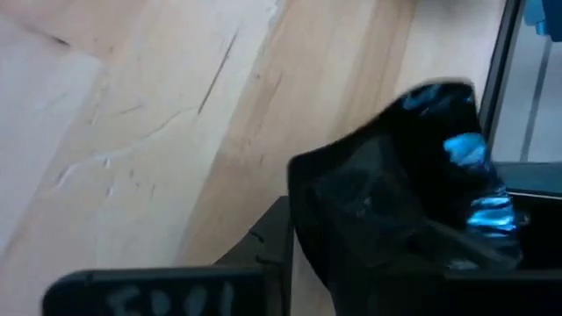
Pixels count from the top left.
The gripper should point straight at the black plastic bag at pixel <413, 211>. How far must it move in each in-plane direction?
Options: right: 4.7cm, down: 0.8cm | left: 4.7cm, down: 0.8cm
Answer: right: 4.7cm, down: 0.8cm
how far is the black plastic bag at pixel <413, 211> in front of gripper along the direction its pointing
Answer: 1.3cm
